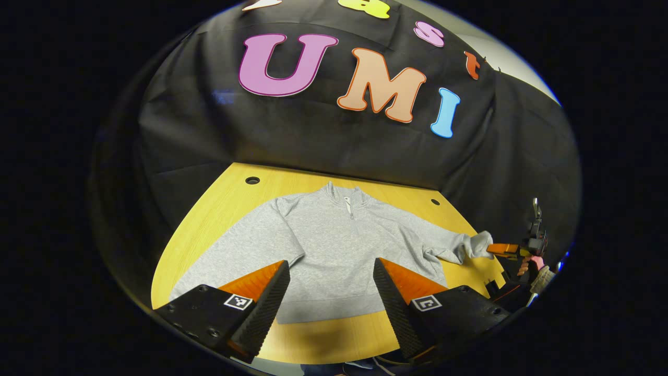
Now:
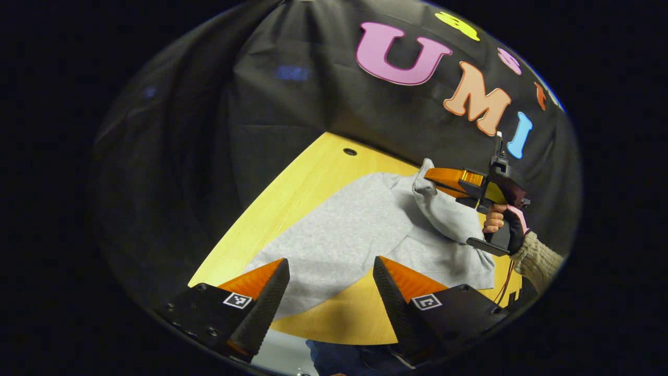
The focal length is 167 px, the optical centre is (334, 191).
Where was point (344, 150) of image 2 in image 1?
[246, 180]
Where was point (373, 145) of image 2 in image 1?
[281, 165]
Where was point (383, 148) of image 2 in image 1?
[289, 165]
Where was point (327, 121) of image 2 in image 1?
[230, 151]
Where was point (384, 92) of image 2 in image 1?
[272, 109]
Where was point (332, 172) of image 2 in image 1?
[227, 208]
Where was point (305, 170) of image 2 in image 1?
[203, 212]
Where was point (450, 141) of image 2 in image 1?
[359, 141]
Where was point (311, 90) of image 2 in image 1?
[207, 125]
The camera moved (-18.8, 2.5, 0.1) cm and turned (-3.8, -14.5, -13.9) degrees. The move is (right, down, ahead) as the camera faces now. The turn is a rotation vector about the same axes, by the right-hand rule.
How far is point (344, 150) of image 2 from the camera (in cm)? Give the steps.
Same point in image 1: (246, 180)
Lens distortion: too large to triangulate
Depth by eye ≈ 59.3 cm
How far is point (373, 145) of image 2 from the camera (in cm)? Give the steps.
Same point in image 1: (281, 165)
Lens distortion: too large to triangulate
Depth by eye ≈ 67.4 cm
